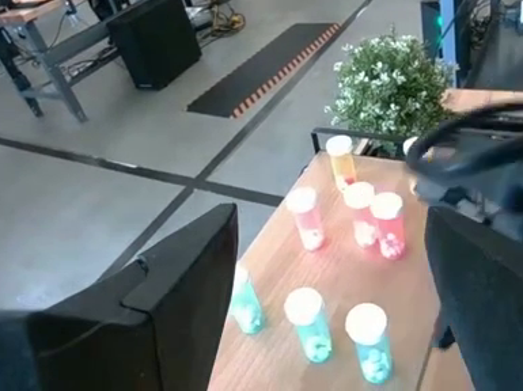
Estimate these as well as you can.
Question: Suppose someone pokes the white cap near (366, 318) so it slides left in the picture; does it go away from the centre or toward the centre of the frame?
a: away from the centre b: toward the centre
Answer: b: toward the centre

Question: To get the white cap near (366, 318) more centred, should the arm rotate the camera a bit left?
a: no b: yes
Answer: a: no

